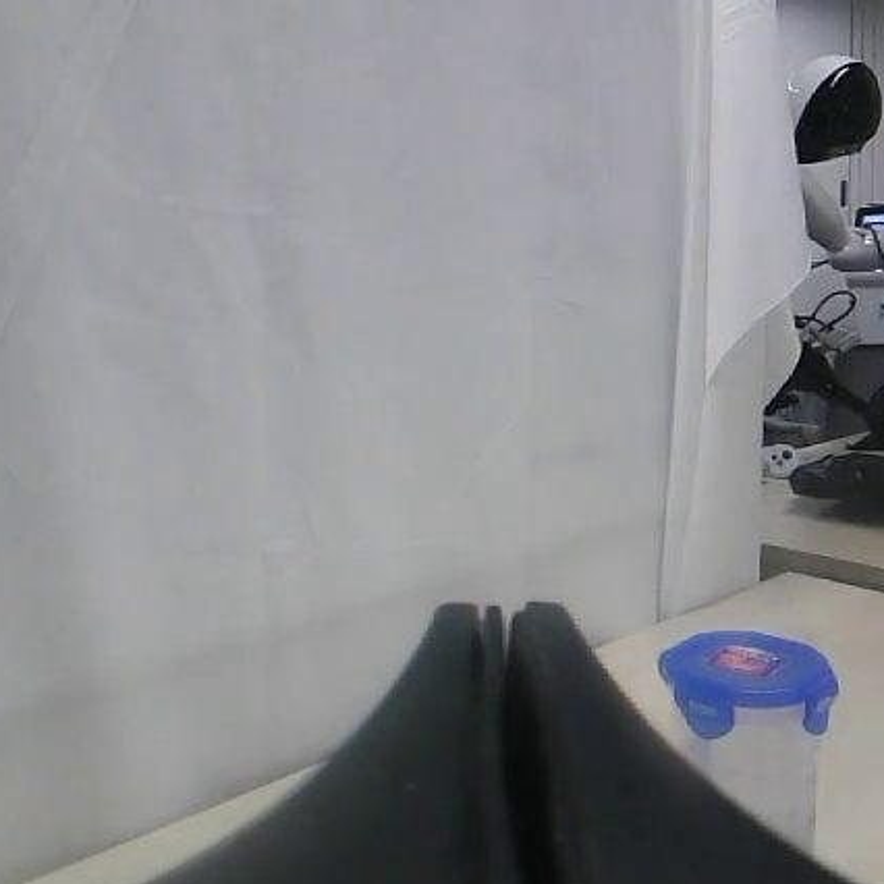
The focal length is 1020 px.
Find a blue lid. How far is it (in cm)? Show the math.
Location: (719, 673)
Opposite edges: (671, 686), (835, 679)
Span in pixels = √((835 − 671)² + (686 − 679)²) = 164 px
Actual span ≈ 8.2 cm
Depth = focal length × actual span / span in pixels = 1020 × 8.2 / 164 = 51.0 cm
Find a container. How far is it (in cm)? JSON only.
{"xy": [756, 694], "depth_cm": 50.8}
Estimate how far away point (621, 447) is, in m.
1.008
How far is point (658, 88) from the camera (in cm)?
95.5
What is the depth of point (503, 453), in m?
0.909
